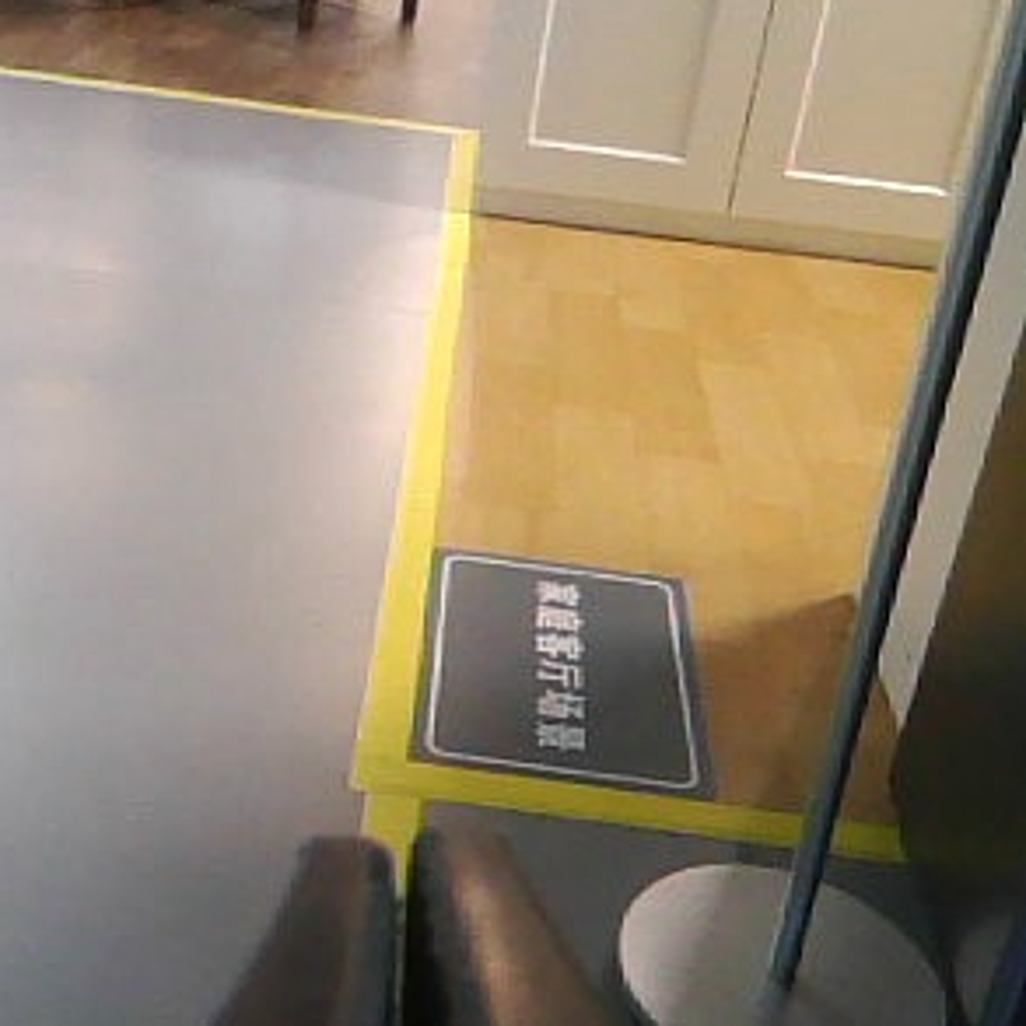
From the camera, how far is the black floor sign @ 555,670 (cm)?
188.1 centimetres.
